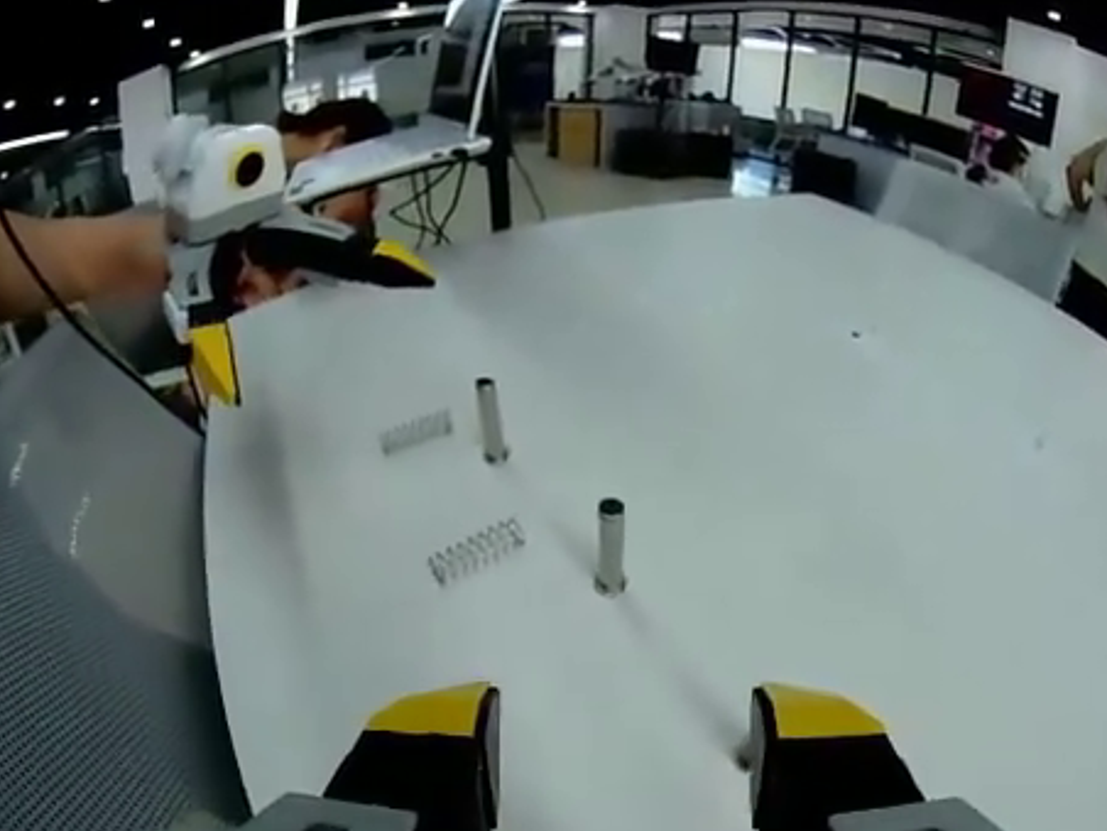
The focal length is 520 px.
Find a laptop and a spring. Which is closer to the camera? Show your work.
Laptop: at (442, 138), depth ≈ 55.4 cm
Spring: at (500, 538), depth ≈ 28.0 cm
Compare the depths: 28.0 < 55.4
Closer: spring
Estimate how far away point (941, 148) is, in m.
3.005
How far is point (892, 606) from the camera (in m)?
0.244
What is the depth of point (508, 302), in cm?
51.4
